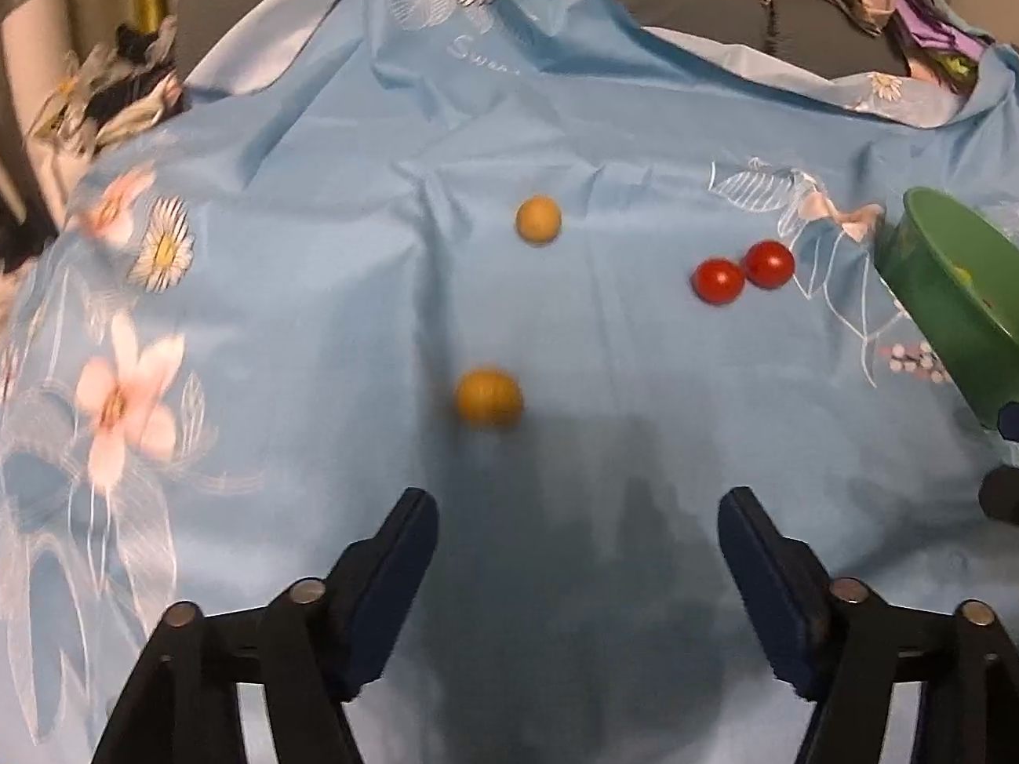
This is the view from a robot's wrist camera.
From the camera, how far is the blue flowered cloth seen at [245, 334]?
19.6 cm
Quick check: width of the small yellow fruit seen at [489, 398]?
2.6 cm
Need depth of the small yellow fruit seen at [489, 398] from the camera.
18.2 cm
